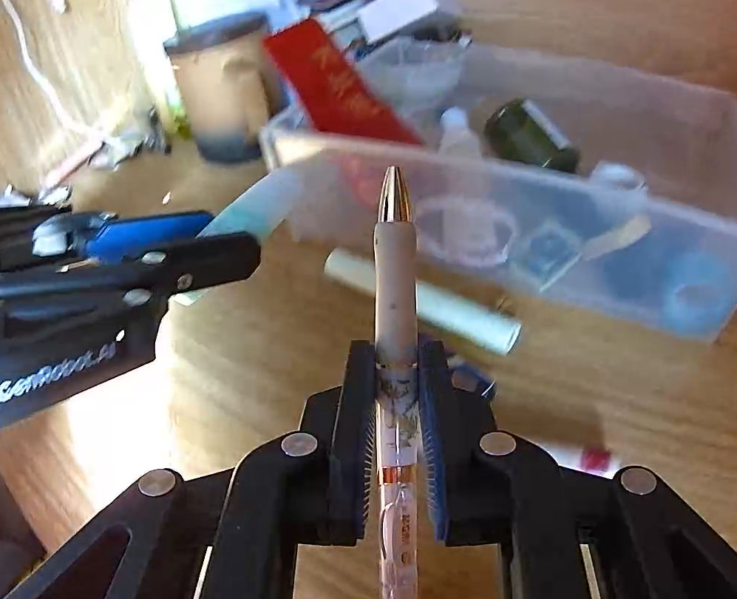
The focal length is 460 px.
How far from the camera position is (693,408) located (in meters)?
0.161

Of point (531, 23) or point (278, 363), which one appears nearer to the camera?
point (278, 363)

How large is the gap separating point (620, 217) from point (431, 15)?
10.33 inches

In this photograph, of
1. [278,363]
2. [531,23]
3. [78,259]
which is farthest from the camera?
[531,23]

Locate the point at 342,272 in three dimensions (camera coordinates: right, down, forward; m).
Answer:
(-0.013, -0.014, 0.237)

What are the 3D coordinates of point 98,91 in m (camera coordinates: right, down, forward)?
(-0.314, -0.226, 0.416)

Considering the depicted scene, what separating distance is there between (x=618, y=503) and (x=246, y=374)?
0.598ft

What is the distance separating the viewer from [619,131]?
269mm

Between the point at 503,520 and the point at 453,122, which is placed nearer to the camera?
the point at 503,520

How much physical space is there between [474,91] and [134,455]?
12.72 inches

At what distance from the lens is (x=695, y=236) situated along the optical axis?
14.5cm

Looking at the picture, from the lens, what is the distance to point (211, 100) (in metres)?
0.310

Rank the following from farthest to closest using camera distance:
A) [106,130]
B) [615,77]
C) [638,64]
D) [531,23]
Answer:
[106,130] → [531,23] → [638,64] → [615,77]

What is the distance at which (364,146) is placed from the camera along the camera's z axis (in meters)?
0.202

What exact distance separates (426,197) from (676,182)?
201mm

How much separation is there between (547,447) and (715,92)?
0.247 m

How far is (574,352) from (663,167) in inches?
7.09

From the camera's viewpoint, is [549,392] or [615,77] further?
[615,77]

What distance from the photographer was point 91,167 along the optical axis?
41.8 cm

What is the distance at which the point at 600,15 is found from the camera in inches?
11.72

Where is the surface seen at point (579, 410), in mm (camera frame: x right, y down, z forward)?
(88, 49, 176)

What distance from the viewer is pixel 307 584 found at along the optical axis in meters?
0.145

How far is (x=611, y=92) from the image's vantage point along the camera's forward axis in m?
0.252
